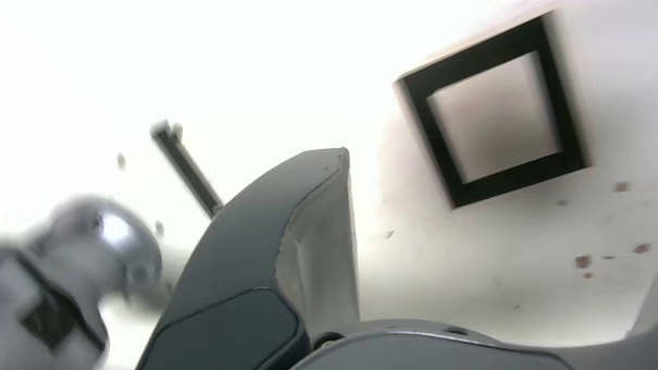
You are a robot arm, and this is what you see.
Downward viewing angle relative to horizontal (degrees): 59
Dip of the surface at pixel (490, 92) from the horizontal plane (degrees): 0
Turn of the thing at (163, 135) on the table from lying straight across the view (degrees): 61
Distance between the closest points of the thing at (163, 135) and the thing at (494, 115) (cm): 17
